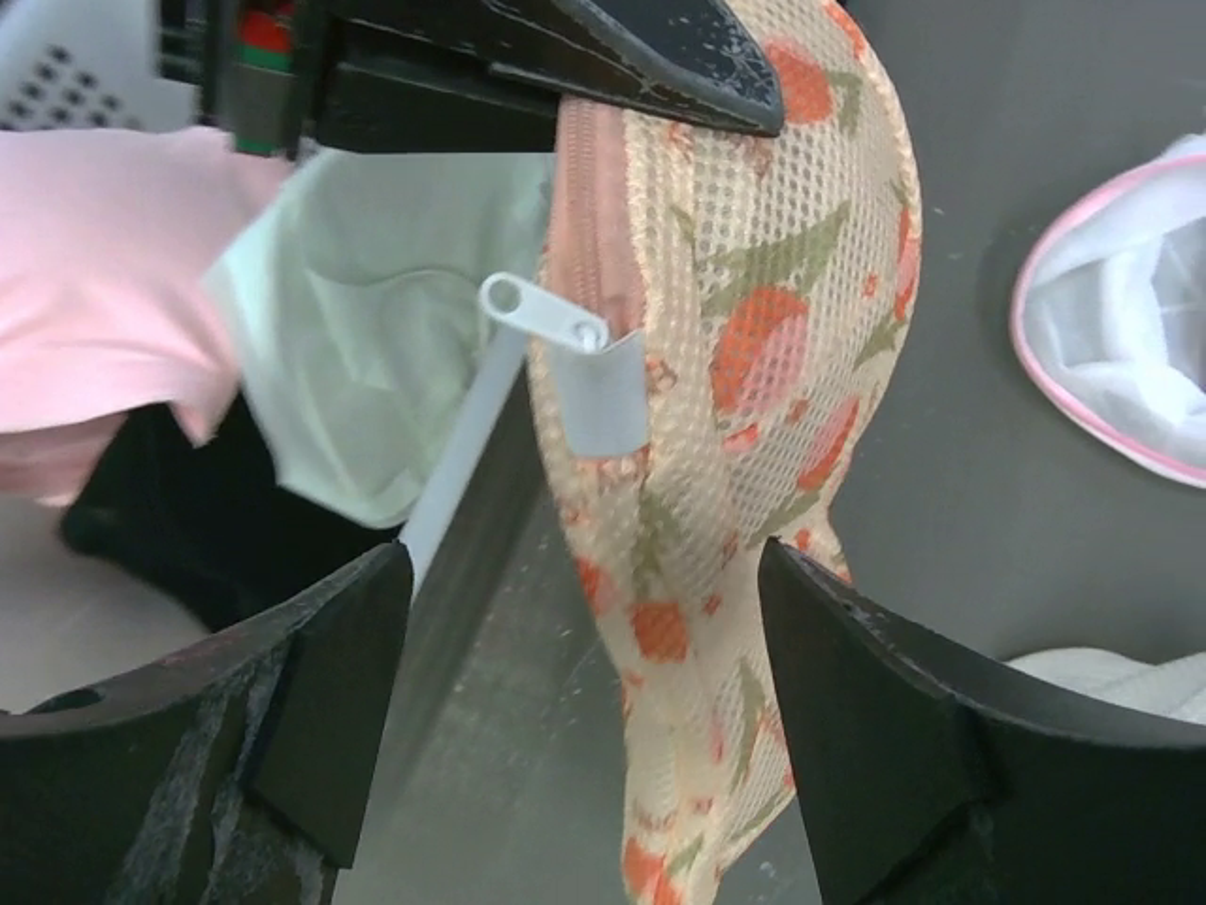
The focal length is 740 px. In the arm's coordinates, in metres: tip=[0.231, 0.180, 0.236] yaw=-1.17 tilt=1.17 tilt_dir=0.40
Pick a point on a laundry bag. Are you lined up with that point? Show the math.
Laundry bag: at (750, 263)
Spot straight below the gripper: (584, 558)
Offset right in the picture ≈ 0.031 m
Offset up in the picture ≈ 0.051 m
Picture right, in the arm's axes = (cos(yaw), sin(yaw)) = (cos(-1.17), sin(-1.17)) = (0.390, -0.921)
Picture up, in the arm's axes = (-sin(yaw), cos(yaw)) = (0.921, 0.390)
Move = offset right · picture right + offset up · picture up = 0.031 · (0.390, -0.921) + 0.051 · (0.921, 0.390) = (0.059, -0.009) m
Target = tip + move = (0.231, 0.180) + (0.059, -0.009) = (0.290, 0.171) m
Length of the move = √(0.059² + (-0.009)²) = 0.060 m
Lined up (within 0.02 m)? 0.060 ≥ 0.02, so no
